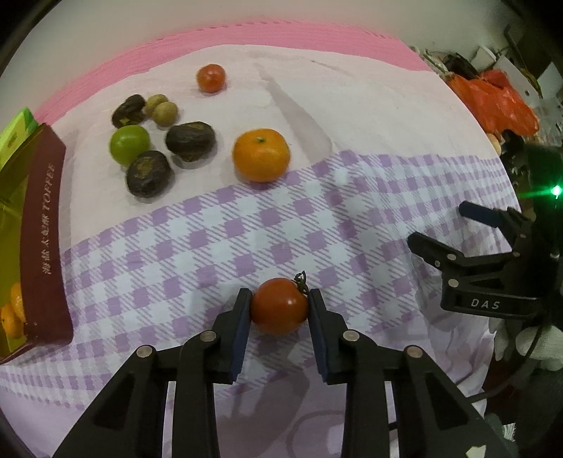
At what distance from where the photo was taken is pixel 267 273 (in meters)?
0.139

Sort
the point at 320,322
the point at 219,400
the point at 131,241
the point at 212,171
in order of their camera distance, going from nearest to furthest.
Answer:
the point at 320,322
the point at 219,400
the point at 131,241
the point at 212,171

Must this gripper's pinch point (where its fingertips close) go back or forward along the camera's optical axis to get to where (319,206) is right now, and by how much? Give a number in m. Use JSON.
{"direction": "forward", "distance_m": 0.028}

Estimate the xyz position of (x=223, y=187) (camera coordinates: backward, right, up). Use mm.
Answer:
(-152, -41, 38)

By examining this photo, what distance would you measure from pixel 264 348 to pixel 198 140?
14.7 cm

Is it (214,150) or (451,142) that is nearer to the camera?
(214,150)

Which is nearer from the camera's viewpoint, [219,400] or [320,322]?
[320,322]

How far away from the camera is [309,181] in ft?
0.537

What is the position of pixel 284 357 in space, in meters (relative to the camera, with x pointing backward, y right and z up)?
(-0.123, 0.003, -0.074)

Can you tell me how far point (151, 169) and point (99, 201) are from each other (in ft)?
0.215

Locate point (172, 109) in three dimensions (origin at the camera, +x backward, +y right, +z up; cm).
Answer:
(-15.4, -9.7, 11.8)

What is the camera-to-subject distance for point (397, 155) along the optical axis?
18.6 centimetres

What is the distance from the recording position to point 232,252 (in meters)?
0.139

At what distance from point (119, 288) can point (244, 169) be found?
4.79 inches

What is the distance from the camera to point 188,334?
119mm

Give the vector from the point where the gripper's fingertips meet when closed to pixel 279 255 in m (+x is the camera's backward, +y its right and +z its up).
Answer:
(-0.012, 0.000, 0.024)

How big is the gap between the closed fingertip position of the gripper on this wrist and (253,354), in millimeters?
41

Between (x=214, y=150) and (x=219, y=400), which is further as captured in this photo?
(x=214, y=150)

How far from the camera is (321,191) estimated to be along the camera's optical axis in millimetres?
162

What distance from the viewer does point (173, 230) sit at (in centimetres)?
13.7

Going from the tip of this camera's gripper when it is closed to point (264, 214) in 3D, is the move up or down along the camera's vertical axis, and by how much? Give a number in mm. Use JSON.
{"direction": "up", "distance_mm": 52}

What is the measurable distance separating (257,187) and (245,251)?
0.160 ft

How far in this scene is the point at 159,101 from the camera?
153 millimetres

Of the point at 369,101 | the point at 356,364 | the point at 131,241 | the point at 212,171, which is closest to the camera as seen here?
the point at 356,364

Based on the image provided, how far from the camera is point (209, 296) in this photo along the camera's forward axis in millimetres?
129

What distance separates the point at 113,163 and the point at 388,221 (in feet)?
0.799

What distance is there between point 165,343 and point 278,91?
243mm
